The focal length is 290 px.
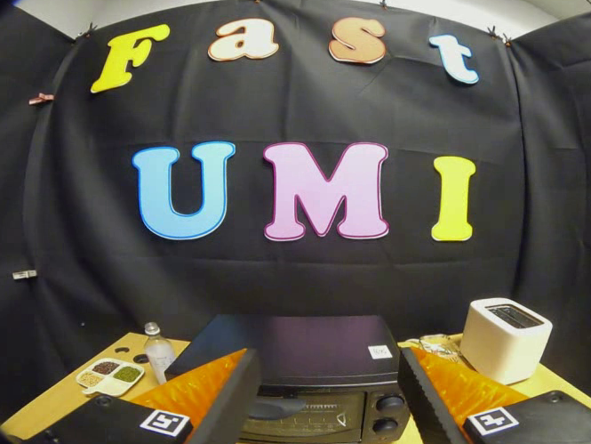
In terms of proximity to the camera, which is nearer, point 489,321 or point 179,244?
point 489,321

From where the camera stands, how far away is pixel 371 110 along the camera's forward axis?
0.822 meters

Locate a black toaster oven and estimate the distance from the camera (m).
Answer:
[306,387], 0.286 m

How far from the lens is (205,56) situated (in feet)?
2.577

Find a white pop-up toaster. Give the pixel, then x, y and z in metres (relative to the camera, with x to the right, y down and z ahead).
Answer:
(507, 338), at (0.404, 0.259, 0.410)

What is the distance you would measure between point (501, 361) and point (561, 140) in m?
0.982

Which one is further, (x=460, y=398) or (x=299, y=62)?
(x=299, y=62)

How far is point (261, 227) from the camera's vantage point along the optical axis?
0.818 m

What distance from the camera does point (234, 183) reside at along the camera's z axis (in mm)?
811

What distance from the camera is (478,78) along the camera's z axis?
32.80 inches

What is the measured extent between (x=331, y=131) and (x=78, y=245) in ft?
2.872

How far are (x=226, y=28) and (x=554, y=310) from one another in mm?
1689

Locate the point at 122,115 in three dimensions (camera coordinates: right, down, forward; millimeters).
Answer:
(-577, -400, 771)

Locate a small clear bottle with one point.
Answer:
[158, 350]

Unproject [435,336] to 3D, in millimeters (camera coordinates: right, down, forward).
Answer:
(378, 361, 672)

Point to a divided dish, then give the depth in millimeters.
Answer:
[111,375], 469 millimeters

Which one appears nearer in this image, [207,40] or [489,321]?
[489,321]

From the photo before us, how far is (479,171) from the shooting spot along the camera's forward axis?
840 millimetres

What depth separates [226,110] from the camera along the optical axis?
80.0 cm

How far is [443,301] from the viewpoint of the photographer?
83.3 cm

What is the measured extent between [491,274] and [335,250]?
58.3 cm
